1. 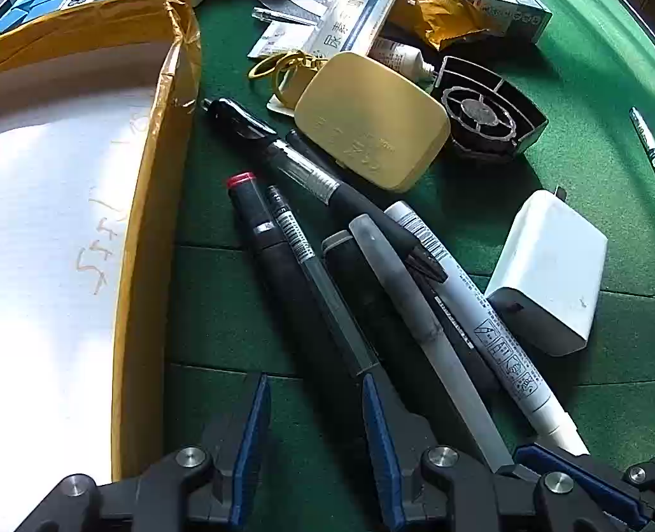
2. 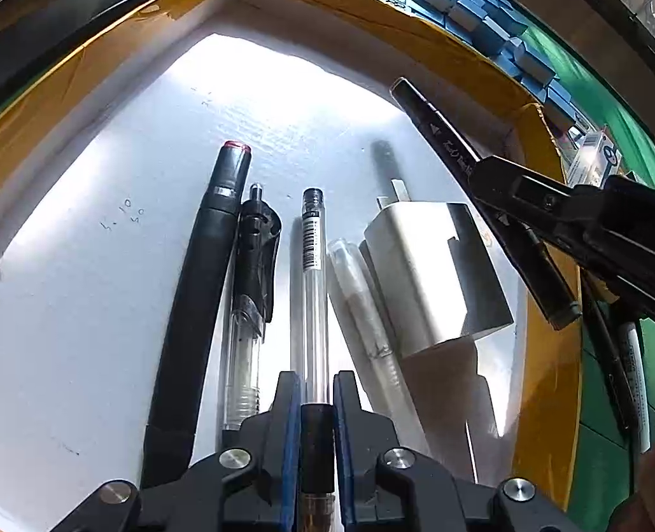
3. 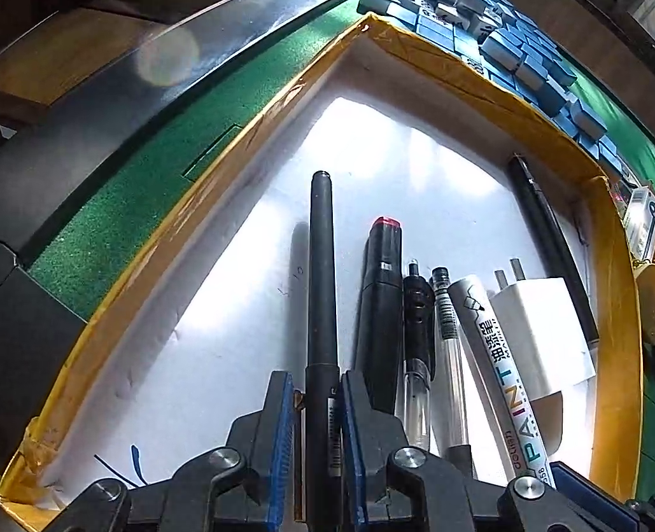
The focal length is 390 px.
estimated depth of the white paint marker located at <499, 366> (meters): 0.135
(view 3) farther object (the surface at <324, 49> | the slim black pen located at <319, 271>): surface at <324, 49>
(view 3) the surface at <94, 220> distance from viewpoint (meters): 0.151
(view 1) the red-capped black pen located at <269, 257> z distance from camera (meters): 0.142
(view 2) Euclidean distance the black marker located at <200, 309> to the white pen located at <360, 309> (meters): 0.057
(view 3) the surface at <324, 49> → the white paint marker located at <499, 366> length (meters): 0.170
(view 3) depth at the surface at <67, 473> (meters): 0.094
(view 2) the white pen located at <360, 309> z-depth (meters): 0.142
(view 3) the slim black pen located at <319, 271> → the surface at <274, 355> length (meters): 0.035
